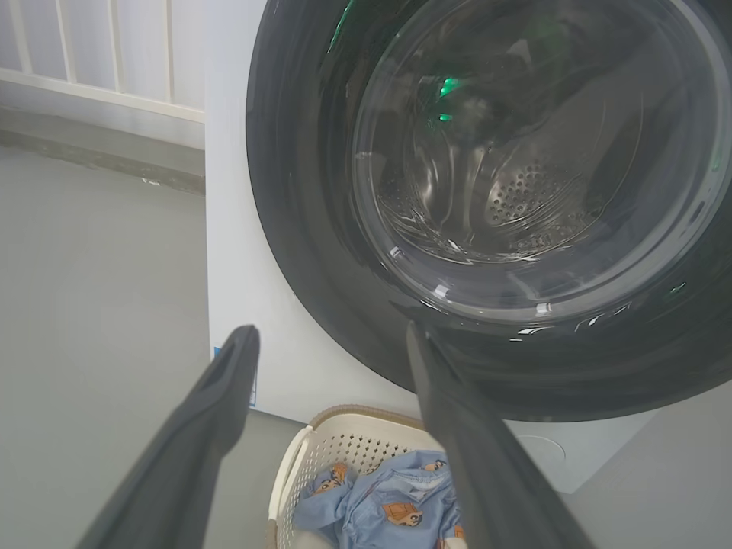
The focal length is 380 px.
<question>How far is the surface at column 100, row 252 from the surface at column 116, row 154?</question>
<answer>I get 16.0 inches.</answer>
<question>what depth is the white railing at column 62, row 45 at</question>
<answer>Roughly 37.0 inches from the viewpoint.</answer>
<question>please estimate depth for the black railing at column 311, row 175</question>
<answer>The camera can't see the black railing from here.</answer>
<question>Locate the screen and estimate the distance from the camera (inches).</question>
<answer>This photo doesn't show any screen.</answer>
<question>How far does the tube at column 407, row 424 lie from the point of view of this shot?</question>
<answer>This photo doesn't show any tube.</answer>
